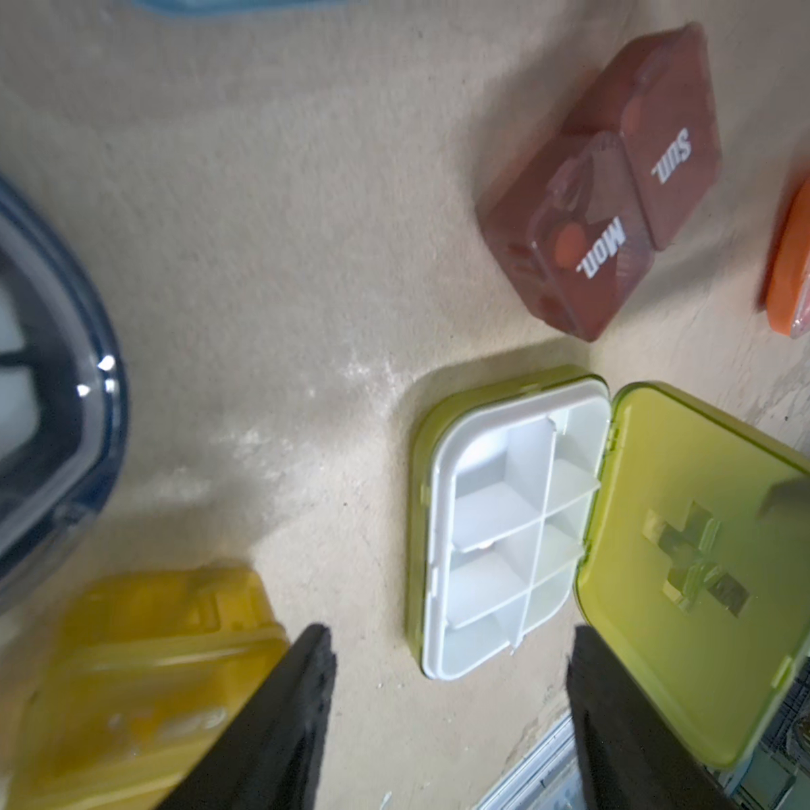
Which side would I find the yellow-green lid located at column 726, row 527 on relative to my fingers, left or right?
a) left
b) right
b

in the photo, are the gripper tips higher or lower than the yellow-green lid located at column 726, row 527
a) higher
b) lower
b

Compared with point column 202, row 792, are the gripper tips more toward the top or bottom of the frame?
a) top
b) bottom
a

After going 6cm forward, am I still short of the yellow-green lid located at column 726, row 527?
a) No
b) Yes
a

